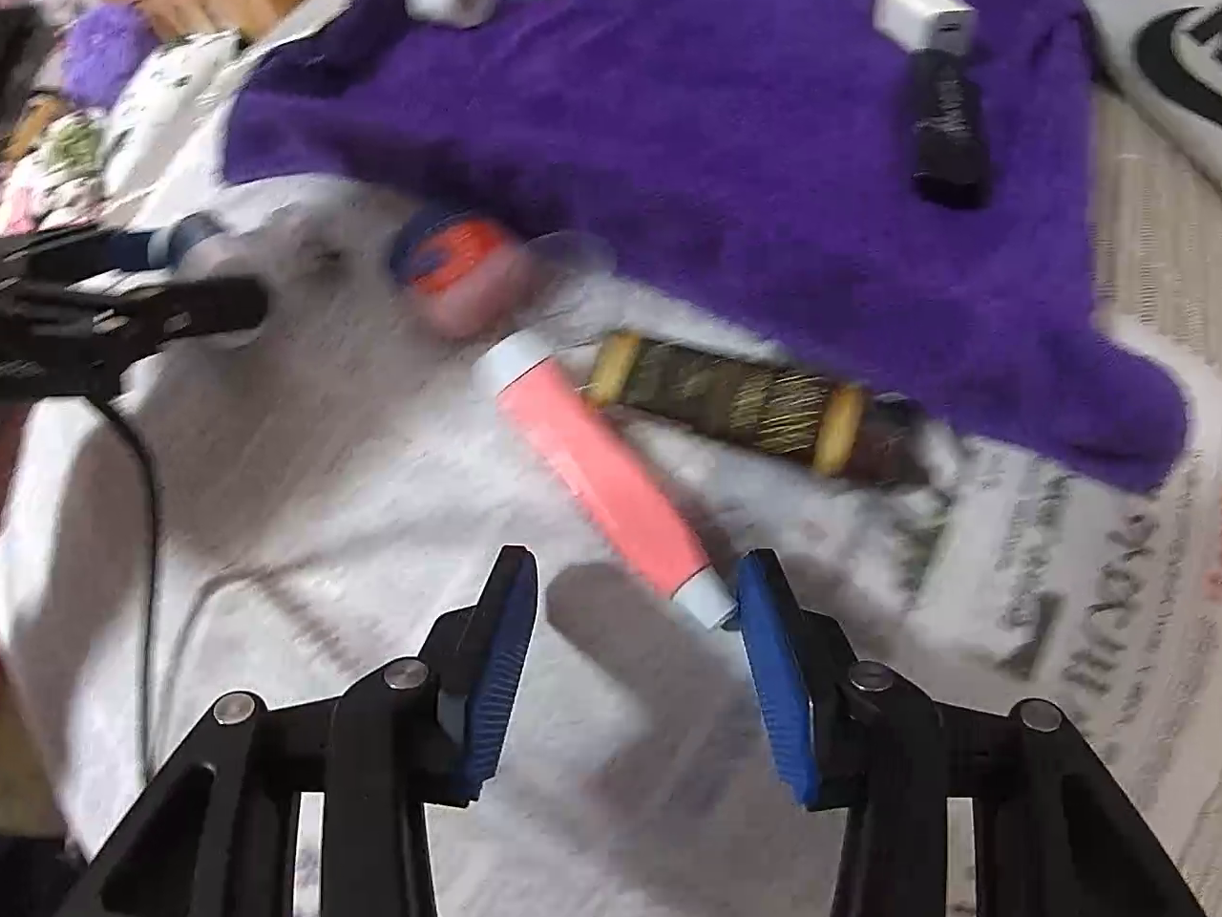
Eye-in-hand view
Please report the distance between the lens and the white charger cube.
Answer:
6.6 in
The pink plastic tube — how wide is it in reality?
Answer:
0.6 in
